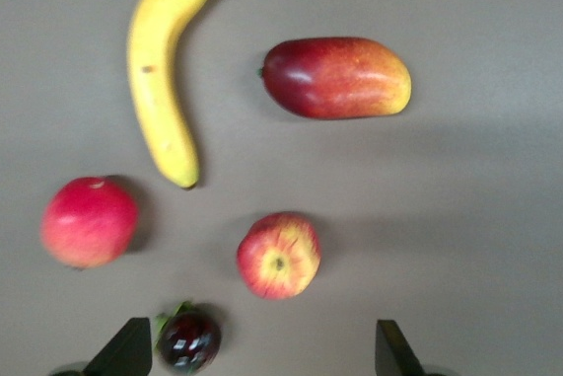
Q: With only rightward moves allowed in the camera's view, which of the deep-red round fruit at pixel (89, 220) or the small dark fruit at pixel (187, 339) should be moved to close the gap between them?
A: The deep-red round fruit.
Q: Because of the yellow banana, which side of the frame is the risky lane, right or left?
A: Left.
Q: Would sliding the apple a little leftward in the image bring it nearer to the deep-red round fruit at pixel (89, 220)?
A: Yes.
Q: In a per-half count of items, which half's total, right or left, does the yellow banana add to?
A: Left.
